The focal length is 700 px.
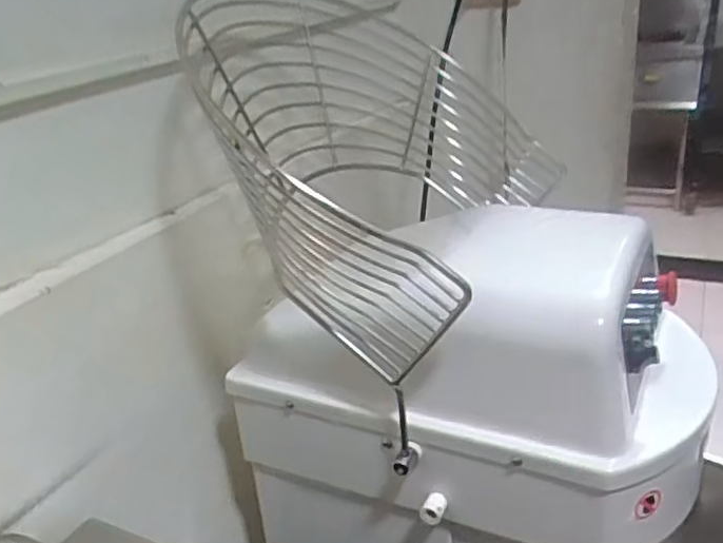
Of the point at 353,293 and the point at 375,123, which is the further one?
the point at 375,123

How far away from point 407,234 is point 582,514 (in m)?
0.423

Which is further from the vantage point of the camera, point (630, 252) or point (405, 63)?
point (405, 63)

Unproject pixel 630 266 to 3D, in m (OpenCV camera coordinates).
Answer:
(0.319, -0.006, 0.822)

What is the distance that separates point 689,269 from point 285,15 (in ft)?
6.840

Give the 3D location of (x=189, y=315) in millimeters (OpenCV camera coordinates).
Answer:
(-228, 59, 925)

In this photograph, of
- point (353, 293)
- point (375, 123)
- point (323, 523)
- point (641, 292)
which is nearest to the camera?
point (353, 293)

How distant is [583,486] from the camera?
2.146 feet

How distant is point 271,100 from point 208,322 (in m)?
0.304

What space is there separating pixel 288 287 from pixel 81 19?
1.236 feet

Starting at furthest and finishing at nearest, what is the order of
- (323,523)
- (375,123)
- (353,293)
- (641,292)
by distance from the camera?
(375,123)
(323,523)
(641,292)
(353,293)

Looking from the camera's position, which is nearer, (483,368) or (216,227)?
(483,368)

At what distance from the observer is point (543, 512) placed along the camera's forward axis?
689 mm

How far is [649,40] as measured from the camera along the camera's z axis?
2.286 metres

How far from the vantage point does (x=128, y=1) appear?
727mm

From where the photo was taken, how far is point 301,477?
2.745 feet

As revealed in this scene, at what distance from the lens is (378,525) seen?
2.674 feet

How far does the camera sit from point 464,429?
696mm

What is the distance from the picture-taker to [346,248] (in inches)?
24.51

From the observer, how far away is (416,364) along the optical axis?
2.179 ft

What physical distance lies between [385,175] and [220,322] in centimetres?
30.1

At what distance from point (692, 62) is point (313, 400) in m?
2.207

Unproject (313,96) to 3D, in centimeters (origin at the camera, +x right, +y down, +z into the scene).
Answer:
(-6.2, -22.7, 91.0)
